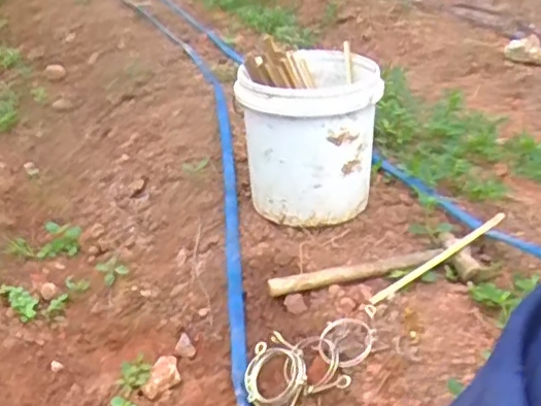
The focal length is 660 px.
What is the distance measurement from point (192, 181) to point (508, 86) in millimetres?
1238

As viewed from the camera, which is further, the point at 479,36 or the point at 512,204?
the point at 479,36

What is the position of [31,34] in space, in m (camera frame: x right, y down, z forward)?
(-0.879, -0.620, 2.467)

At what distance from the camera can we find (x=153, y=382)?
98.1cm

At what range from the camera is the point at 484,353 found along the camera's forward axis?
0.909m

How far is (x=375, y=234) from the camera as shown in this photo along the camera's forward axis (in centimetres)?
118.6

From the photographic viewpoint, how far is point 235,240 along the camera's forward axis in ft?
3.943

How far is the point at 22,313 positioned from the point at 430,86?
1592 mm

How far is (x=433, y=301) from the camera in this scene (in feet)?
3.332

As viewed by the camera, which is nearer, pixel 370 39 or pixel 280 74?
pixel 280 74

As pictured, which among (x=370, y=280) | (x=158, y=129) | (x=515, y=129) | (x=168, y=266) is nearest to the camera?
(x=370, y=280)

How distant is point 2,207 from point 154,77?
599mm

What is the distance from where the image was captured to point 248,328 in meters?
1.052

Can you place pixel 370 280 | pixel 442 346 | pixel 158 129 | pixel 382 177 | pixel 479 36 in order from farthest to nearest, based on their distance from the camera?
1. pixel 479 36
2. pixel 158 129
3. pixel 382 177
4. pixel 370 280
5. pixel 442 346

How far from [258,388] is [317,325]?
142 millimetres

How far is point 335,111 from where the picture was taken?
1084 millimetres

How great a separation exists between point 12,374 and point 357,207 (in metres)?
0.633

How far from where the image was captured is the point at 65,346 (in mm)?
1073

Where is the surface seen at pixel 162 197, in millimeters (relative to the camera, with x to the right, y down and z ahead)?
(-227, -12, 1387)

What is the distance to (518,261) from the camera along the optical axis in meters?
1.098

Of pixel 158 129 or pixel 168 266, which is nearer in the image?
pixel 168 266

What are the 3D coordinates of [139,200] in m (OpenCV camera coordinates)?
(-0.281, -0.005, 1.423)

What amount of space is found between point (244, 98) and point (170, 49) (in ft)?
3.503
